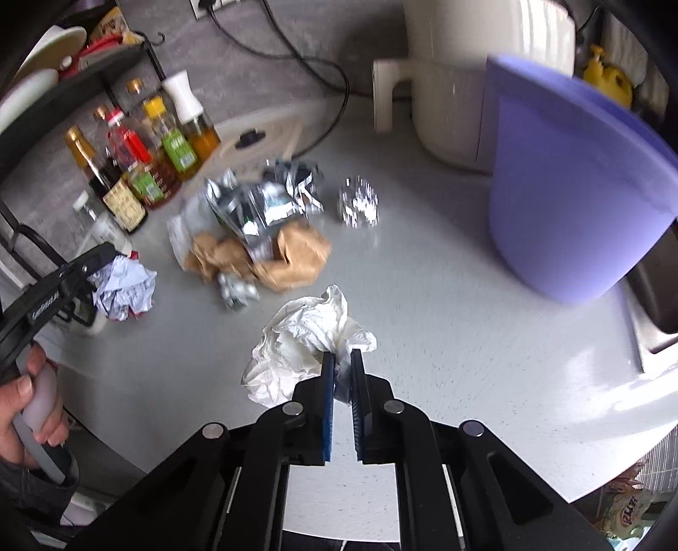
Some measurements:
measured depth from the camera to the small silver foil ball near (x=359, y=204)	8.9 in
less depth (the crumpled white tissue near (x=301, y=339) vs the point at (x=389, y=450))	the point at (x=389, y=450)
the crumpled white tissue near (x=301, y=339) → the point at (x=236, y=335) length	4.6 in
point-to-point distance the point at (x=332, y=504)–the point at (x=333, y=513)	0.3 in
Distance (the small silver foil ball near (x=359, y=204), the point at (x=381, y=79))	7.6 in
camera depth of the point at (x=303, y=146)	14.6 in
